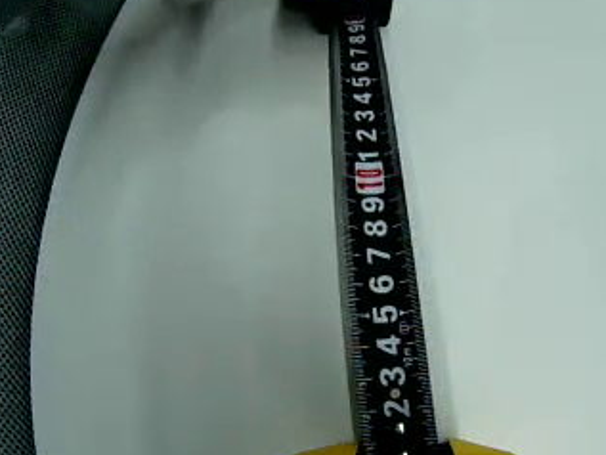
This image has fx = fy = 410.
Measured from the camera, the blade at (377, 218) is 13.0 cm away.
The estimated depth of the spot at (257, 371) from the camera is 14.5 cm.
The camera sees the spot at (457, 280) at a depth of 13.4 cm.
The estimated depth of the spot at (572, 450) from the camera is 10.1 cm.
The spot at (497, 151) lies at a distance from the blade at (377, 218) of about 6.2 cm.
